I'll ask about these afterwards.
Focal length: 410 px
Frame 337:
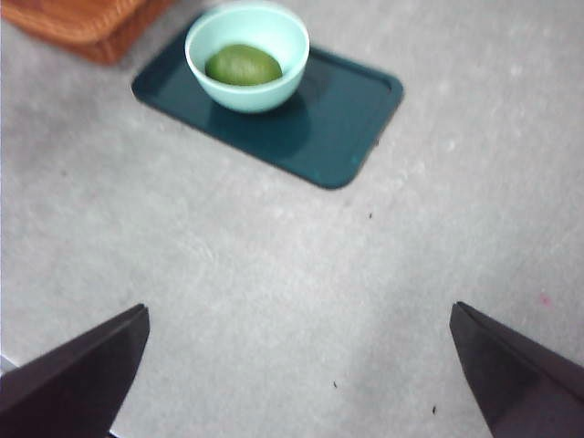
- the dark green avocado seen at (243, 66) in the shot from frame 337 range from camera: 16 in
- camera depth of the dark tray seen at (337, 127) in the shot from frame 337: 17 in
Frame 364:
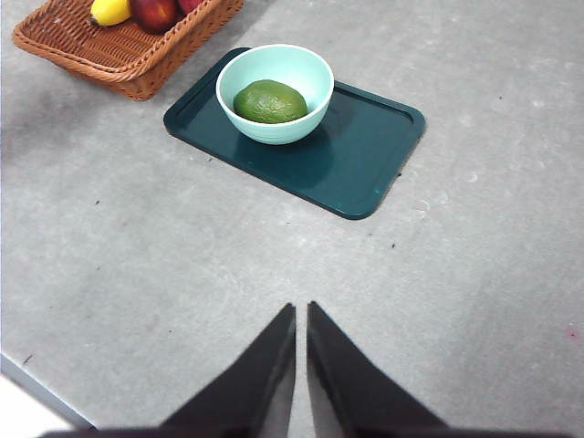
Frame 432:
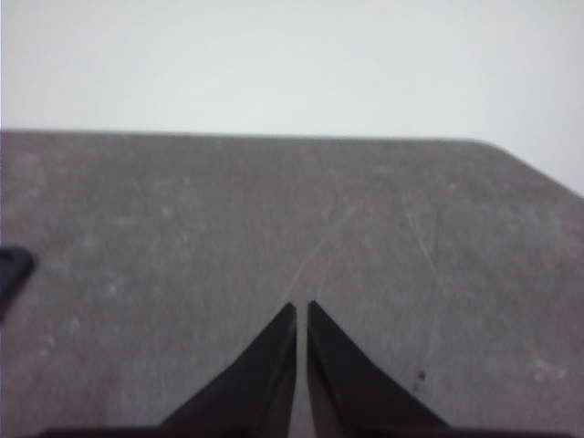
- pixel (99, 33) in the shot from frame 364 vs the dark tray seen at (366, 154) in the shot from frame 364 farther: pixel (99, 33) in the shot from frame 364
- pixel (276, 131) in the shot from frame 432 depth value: 28 in
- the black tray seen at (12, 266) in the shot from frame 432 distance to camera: 13 in
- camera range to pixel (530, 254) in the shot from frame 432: 17 in
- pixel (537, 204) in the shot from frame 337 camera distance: 15 in
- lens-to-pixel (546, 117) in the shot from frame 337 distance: 17 in
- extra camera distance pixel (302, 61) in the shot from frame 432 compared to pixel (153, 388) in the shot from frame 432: 16 in
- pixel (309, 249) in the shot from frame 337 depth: 14 in
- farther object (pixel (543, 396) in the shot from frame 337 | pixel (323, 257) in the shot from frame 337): pixel (323, 257) in the shot from frame 337
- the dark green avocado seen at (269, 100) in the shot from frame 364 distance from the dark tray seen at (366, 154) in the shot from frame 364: 5 in
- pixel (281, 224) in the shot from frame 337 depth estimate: 15 in
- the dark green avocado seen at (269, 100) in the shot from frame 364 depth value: 16 in
